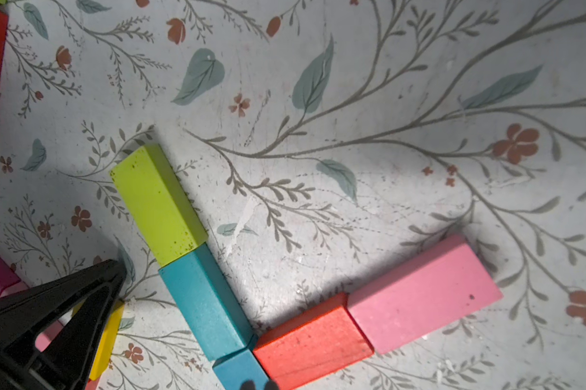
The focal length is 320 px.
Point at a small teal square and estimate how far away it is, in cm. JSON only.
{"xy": [192, 275], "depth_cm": 18.2}
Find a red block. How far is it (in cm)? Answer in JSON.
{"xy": [316, 343], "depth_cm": 16.9}
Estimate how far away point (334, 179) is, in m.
0.16
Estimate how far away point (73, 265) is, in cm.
22.8
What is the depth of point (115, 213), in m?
0.21
